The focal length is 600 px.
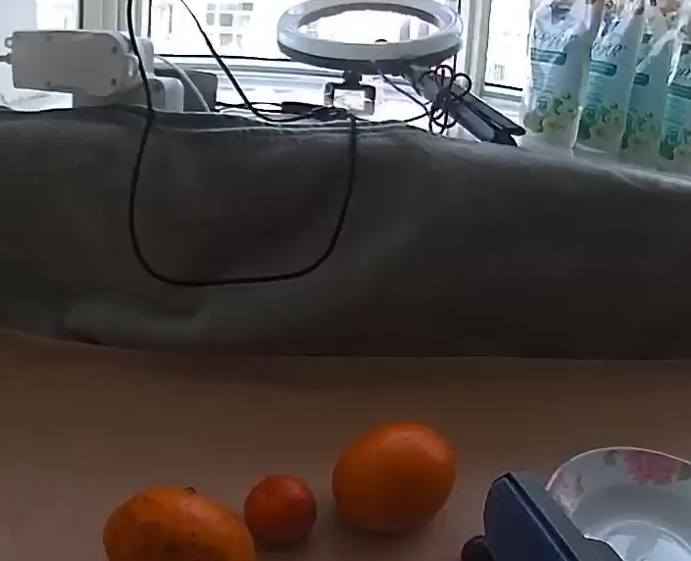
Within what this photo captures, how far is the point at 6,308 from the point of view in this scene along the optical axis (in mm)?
443

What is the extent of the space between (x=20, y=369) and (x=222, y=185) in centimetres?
21.6

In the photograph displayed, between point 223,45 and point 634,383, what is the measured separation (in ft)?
3.264

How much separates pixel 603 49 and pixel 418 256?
392 mm

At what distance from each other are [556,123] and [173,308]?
1.506ft

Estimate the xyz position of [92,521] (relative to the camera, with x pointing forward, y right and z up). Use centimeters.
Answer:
(30.4, -14.1, -13.9)

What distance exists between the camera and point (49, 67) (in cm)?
41.7

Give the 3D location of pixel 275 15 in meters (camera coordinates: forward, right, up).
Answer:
(1.141, -0.124, 0.541)

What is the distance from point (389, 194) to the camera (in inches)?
17.49

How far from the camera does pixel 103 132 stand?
1.350ft

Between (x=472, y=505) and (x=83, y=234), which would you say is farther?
(x=83, y=234)

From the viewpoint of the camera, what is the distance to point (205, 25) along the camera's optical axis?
1129 mm

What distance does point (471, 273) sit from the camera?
18.47 inches

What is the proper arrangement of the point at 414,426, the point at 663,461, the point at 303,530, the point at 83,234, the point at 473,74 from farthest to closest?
the point at 473,74, the point at 83,234, the point at 663,461, the point at 414,426, the point at 303,530

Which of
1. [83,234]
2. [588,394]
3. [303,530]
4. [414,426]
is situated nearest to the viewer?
[303,530]

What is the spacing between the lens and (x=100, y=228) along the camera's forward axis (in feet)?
1.411

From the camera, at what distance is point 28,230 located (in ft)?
1.395

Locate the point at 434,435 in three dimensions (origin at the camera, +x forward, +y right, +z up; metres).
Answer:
(0.345, 0.054, -0.090)

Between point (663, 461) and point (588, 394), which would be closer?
point (663, 461)

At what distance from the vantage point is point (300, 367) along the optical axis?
474 mm

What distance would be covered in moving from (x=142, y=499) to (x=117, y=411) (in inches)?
6.27

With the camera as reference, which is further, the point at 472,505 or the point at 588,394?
the point at 588,394

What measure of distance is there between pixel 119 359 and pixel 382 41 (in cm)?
47.0
